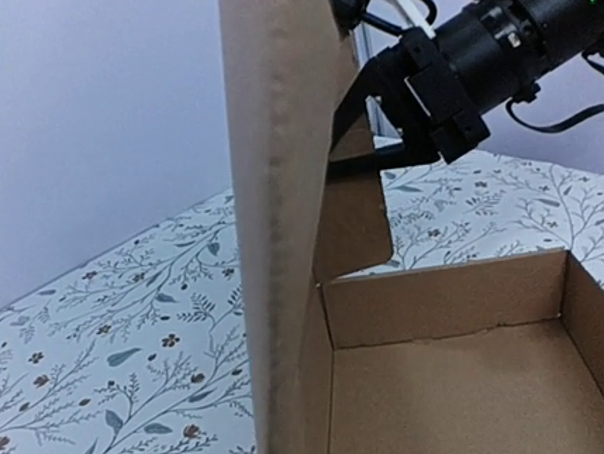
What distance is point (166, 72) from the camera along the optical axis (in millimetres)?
581

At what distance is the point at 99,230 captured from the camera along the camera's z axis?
1.861 ft

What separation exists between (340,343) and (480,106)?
0.195 meters

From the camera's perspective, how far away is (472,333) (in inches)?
12.97

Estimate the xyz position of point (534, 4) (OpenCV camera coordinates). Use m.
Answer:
(0.125, -0.117, 0.218)

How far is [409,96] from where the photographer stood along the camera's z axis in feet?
0.789

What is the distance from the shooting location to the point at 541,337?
0.309 m

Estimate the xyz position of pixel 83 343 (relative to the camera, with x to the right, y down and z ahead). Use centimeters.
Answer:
(-20.6, 11.0, 41.4)

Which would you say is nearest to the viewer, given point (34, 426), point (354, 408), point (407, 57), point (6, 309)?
point (407, 57)

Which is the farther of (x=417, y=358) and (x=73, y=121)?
(x=73, y=121)

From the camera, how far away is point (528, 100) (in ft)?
0.822

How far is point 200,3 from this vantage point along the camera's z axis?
1.926 feet

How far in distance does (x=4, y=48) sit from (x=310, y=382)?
46.5cm

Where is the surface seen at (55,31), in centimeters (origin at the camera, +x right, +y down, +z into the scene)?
(-27.8, -22.5, 46.8)

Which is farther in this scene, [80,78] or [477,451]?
[80,78]

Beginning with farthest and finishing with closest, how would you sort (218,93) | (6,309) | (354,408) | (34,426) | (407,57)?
(218,93), (6,309), (34,426), (354,408), (407,57)

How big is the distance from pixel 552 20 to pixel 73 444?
0.413 m

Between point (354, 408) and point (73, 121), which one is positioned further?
point (73, 121)

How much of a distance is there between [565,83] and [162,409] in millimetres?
621

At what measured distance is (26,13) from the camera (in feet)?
1.438

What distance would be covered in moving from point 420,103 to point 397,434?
18.9 centimetres

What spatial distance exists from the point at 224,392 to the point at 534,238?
0.322m

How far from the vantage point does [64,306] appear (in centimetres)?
47.7
